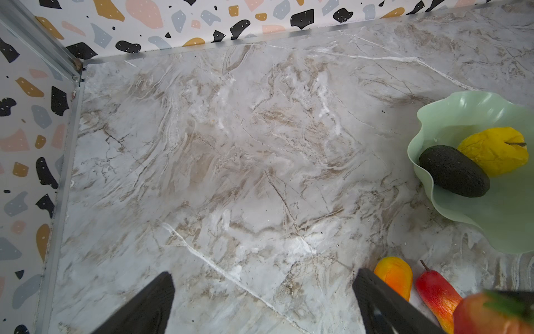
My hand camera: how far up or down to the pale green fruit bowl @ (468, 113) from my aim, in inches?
1.2 inches up
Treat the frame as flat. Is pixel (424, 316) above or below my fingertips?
Below
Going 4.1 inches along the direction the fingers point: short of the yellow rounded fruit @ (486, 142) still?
Yes
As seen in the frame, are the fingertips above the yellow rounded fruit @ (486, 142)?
No
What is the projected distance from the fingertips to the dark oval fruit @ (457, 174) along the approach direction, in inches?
Roughly 6.9 inches
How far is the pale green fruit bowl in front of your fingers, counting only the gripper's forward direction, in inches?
Roughly 9.7 inches
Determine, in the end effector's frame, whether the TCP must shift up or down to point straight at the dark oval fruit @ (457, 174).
Down
